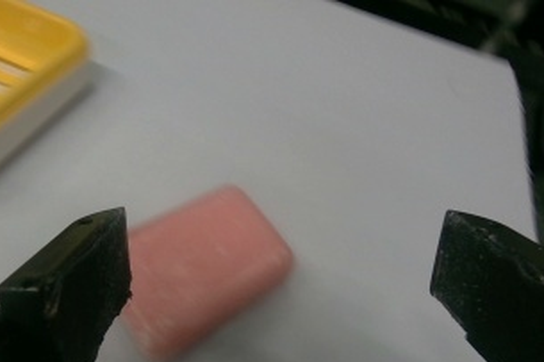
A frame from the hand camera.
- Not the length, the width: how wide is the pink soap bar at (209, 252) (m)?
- 0.052m
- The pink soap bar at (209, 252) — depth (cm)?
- Its depth is about 16.5cm.
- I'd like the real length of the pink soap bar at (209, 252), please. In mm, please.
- Maybe 75mm.
